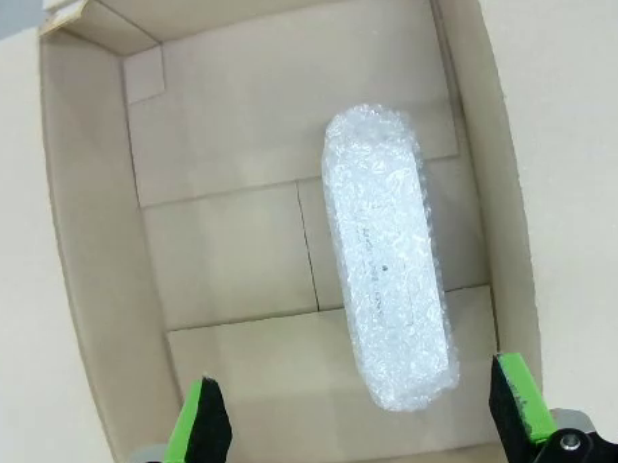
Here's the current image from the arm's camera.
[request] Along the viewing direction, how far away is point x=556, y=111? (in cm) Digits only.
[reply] 20.8
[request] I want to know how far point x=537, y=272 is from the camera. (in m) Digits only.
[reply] 0.217
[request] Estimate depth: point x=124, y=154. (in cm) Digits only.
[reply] 35.0
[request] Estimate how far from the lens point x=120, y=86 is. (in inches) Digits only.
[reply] 13.9
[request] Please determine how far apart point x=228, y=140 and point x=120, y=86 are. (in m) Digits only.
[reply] 0.102
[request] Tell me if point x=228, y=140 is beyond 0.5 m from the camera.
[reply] Nope.
